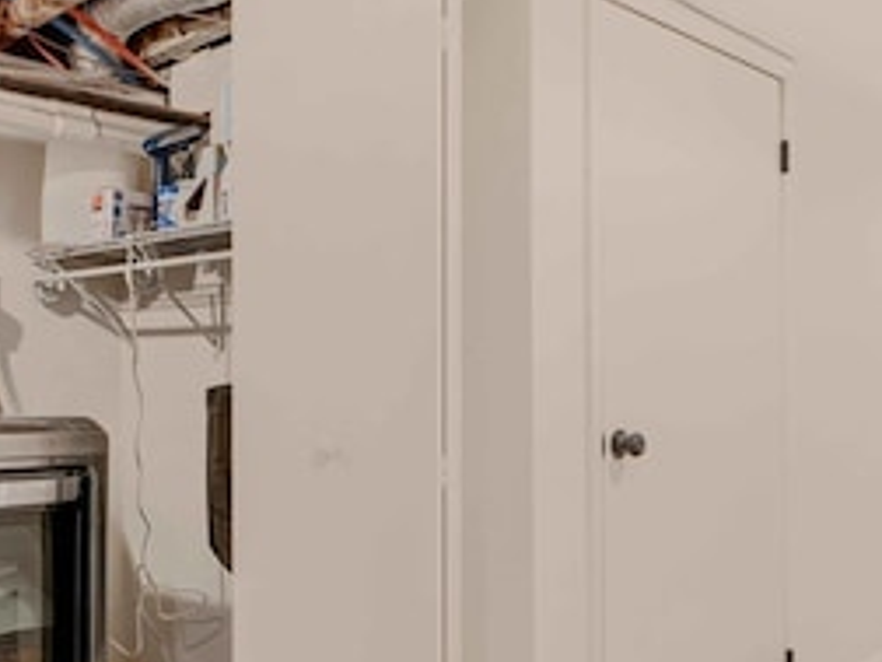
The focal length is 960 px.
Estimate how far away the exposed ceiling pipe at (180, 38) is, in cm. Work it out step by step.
Edges: (141, 54), (231, 18)
Actual size ≈ 30.1 cm
Apparent size = √((231 - 141)² + (54 - 18)²) = 97 px
Depth = focal length × actual size / apparent size = 960 × 30.1 / 97 = 297.9 cm
